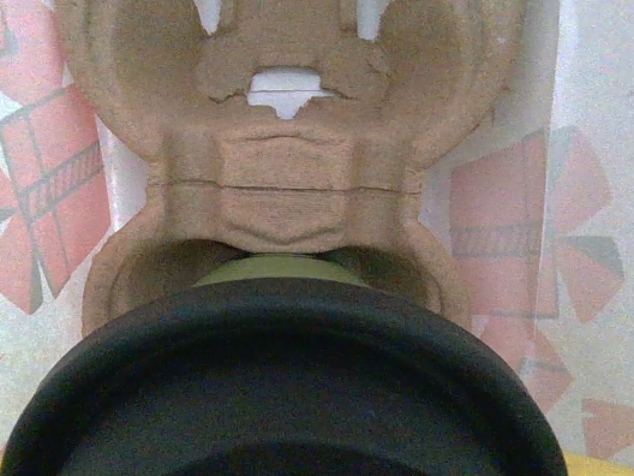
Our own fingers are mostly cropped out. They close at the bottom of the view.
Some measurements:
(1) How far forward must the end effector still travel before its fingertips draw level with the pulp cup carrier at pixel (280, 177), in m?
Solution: The gripper's remaining advance to be level with the pulp cup carrier at pixel (280, 177) is 0.044 m.
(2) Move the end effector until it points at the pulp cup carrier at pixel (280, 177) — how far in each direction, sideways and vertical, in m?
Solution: Centering the claw on the pulp cup carrier at pixel (280, 177) means moving it 0.001 m right and 0.047 m up.
